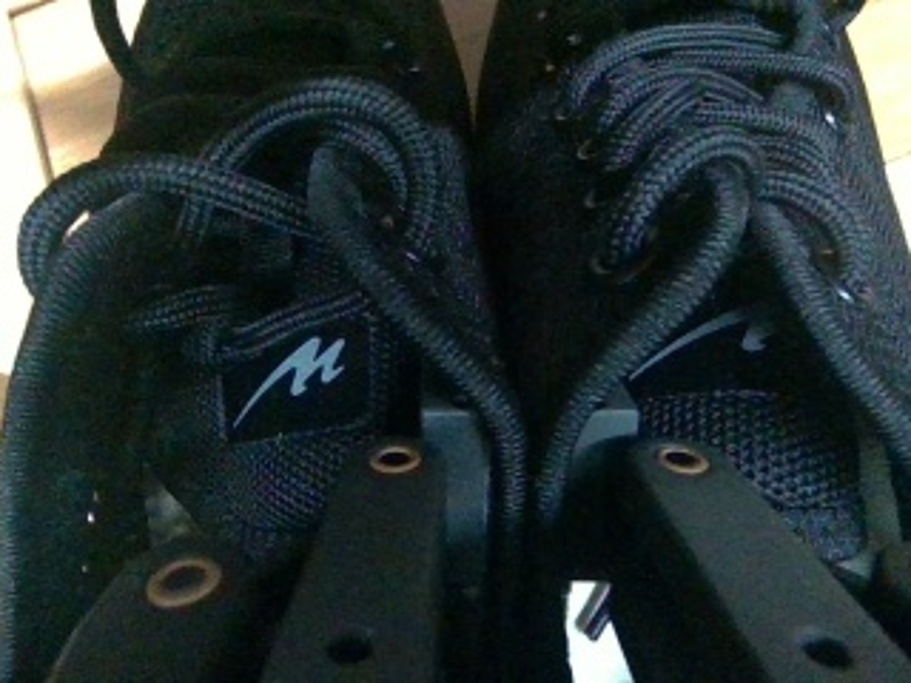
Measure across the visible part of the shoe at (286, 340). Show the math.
Real size ~ 6.2 cm
Endpoints: (24, 340), (491, 340)
Apparent size = 491 - 24 = 467 px
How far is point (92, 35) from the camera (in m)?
0.227
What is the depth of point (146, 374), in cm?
9.4
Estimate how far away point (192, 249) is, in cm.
9.0
